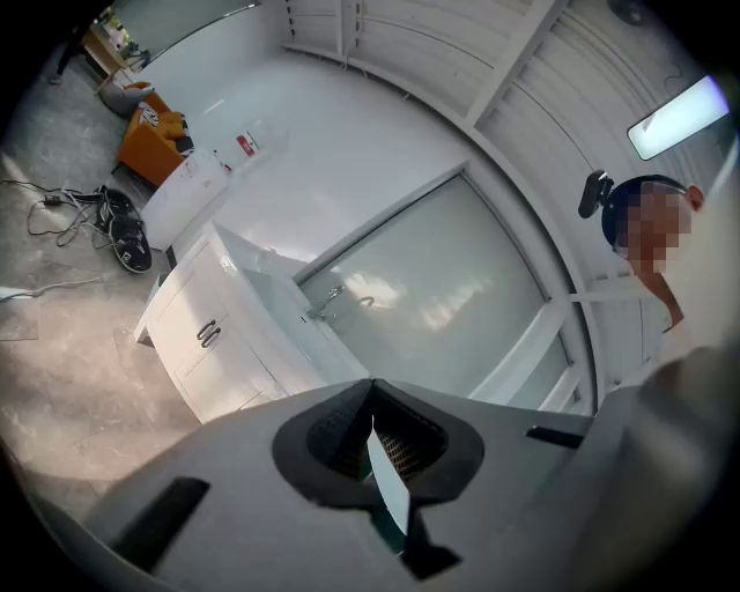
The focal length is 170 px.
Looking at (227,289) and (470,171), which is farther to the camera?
(470,171)

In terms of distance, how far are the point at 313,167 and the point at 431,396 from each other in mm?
1420

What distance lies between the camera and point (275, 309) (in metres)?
0.878

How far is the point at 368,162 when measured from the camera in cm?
108.3

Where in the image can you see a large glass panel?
(451,301)

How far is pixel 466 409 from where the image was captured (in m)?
0.067

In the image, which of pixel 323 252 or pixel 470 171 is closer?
pixel 323 252

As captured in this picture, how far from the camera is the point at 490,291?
1.396 m

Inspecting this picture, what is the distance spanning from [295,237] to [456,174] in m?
1.510

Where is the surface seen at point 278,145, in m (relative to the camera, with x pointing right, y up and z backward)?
(-0.713, 1.161, -0.998)

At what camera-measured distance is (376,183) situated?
108.7 cm

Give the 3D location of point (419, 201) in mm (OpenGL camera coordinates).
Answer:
(395, 774, -1306)

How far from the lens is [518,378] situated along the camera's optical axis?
1468 millimetres

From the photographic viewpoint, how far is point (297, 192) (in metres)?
1.020

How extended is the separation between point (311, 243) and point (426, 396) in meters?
1.092

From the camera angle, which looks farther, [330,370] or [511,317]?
[511,317]

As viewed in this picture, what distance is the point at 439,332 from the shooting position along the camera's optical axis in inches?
51.69

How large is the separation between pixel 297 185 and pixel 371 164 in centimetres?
54.3
